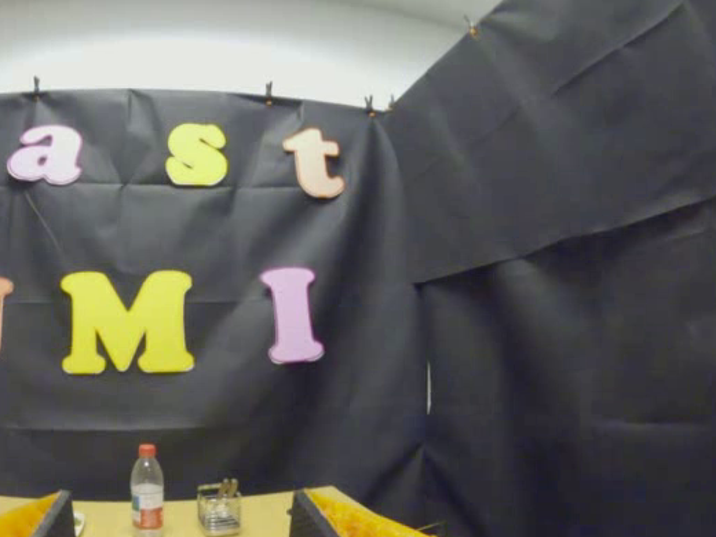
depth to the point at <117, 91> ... 1.185 m
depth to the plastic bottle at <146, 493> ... 0.629 m
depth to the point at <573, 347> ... 0.910 m
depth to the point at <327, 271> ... 1.304 m
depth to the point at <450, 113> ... 1.265 m
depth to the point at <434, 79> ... 1.312 m
